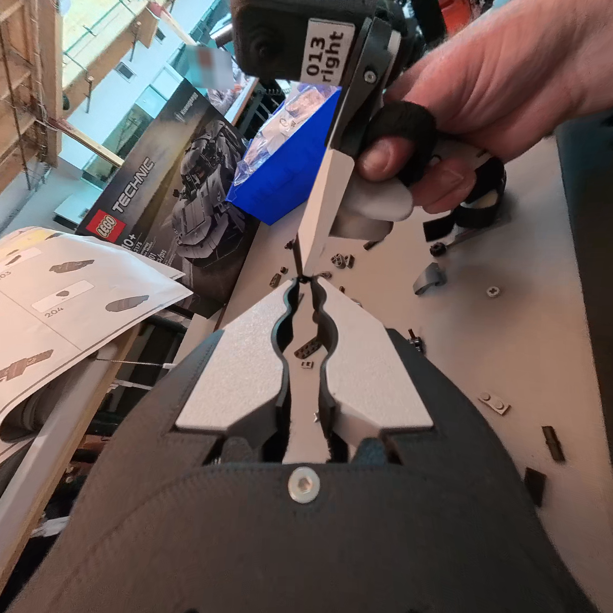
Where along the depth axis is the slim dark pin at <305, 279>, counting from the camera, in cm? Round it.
About 14 centimetres from the camera.
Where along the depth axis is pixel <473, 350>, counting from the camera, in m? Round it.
Pixel <473, 350> sits about 0.19 metres away.
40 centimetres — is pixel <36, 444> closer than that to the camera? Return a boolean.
True
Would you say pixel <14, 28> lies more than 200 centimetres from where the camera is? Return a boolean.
True
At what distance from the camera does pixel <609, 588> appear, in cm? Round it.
It's roughly 11 centimetres from the lens.
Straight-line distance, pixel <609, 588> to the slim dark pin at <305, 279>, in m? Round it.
Straight line: 0.19 metres.
